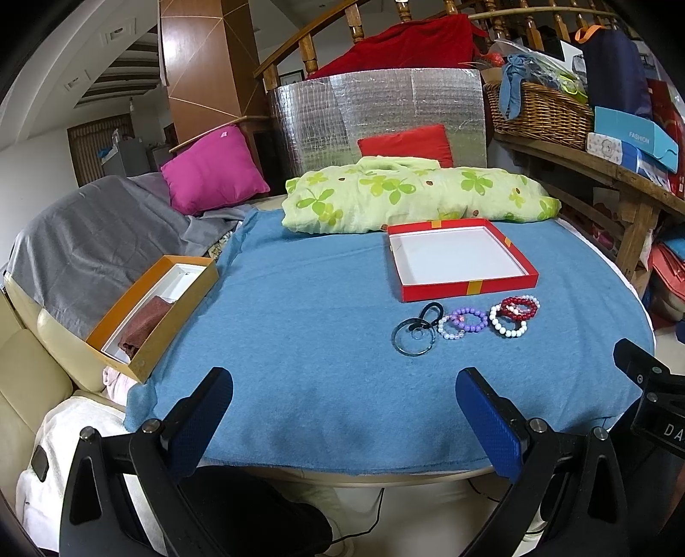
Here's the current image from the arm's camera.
Question: From the camera's point of view, is the red beads near (520, 308) or the folded brownish cloth near (144, 328) farther away?
Answer: folded brownish cloth

Question: From the camera's point of view, is the spot at (559, 273) or the spot at (316, 166) farther away?
Answer: spot at (316, 166)

Question: From the camera's point of view, is the spot at (362, 435) or the spot at (190, 208) farther away?
Answer: spot at (190, 208)

